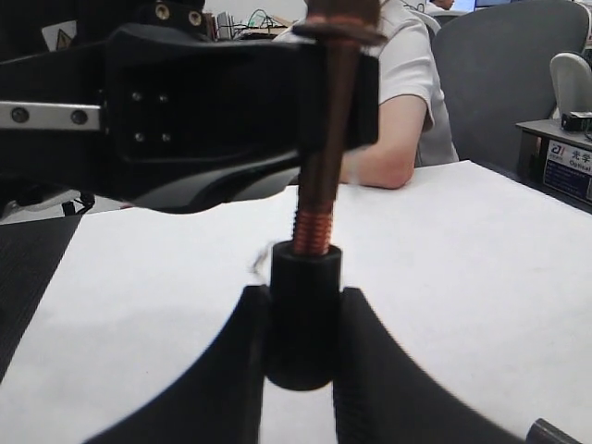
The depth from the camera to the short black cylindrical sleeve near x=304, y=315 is 4 in.
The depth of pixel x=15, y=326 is 15 in.
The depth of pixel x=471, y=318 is 14 in.
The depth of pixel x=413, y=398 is 3 in.
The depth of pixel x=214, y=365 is 3 in.
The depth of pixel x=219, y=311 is 15 in.
